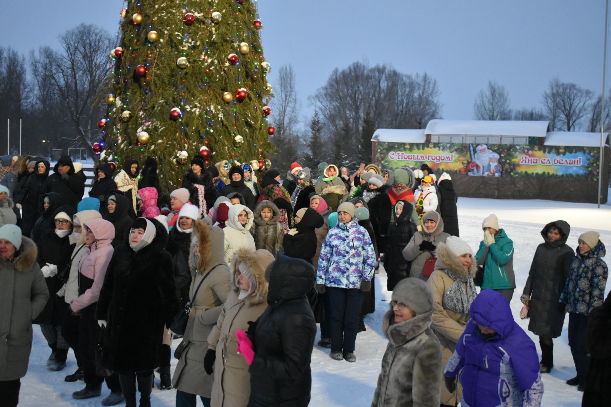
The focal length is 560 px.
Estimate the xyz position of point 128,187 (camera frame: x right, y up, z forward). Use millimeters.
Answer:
(-3033, 270, 9531)

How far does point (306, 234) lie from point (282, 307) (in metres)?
3.53

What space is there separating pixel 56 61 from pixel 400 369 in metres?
57.3

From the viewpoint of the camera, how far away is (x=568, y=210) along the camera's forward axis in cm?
2077

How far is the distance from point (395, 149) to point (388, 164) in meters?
0.99

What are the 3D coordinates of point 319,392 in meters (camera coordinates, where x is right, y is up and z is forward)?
(0.14, -1.87, 5.50)

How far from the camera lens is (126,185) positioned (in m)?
9.51

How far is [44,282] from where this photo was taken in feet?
15.5

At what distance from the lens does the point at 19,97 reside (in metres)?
59.2

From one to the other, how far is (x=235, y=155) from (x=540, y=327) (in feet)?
24.3

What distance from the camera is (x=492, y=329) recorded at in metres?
3.57

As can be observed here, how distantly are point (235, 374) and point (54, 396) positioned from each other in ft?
8.22

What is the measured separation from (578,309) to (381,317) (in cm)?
315

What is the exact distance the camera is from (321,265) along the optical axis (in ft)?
21.3

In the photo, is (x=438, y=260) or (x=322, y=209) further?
(x=322, y=209)

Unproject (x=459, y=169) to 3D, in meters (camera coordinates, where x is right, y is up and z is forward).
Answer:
(8.76, 1.91, 31.56)

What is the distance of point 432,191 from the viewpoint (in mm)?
10234

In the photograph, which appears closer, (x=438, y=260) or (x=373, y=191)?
(x=438, y=260)

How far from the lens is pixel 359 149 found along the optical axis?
46094mm

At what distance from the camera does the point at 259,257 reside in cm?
382

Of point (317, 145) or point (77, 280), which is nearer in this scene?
point (77, 280)

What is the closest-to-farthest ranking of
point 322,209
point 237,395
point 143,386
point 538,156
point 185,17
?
1. point 237,395
2. point 143,386
3. point 322,209
4. point 185,17
5. point 538,156

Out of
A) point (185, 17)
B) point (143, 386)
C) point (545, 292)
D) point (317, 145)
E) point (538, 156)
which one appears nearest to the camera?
point (143, 386)
